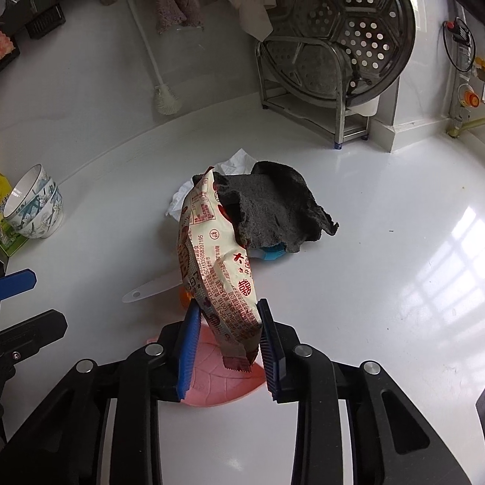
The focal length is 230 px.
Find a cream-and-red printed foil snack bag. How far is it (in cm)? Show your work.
Position in the image: (215, 265)
Edges: (182, 280), (249, 266)
Size in pixels = sqrt((249 - 182)^2 + (280 - 266)^2) = 68 px
Actual size: about 3.6 cm
Depth = focal length * actual size / size in pixels = 230 * 3.6 / 68 = 12.2 cm
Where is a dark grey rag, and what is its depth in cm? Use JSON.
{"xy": [271, 207], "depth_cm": 21.8}
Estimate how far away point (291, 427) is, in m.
0.13
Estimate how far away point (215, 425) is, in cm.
14.3
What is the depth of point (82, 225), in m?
0.32
